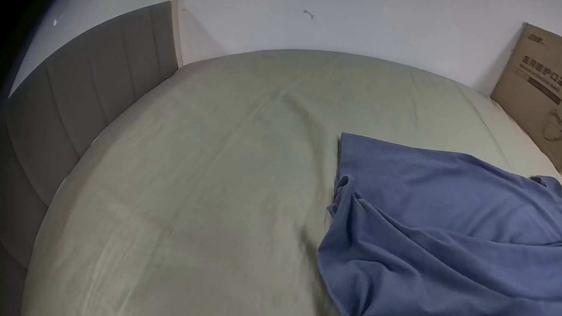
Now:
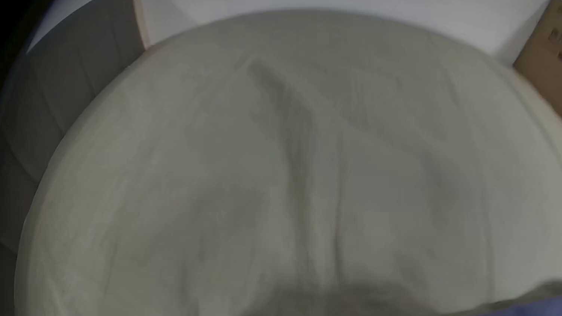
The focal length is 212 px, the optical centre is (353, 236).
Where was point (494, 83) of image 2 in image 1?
[438, 116]
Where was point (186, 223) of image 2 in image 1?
[253, 169]
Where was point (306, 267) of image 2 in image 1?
[303, 183]
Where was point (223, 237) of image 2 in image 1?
[271, 174]
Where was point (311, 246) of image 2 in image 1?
[306, 178]
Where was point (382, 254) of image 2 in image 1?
[332, 182]
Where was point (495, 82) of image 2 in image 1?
[440, 115]
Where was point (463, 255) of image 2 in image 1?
[370, 187]
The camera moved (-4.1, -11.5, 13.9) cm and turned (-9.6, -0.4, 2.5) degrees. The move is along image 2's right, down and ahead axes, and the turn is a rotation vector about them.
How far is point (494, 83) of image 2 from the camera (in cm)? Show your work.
Same point in image 1: (438, 116)
Lens distortion: too large to triangulate
Depth: about 24.3 cm
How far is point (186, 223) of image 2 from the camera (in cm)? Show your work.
Same point in image 1: (253, 169)
Lens distortion: too large to triangulate
Depth: about 9.2 cm
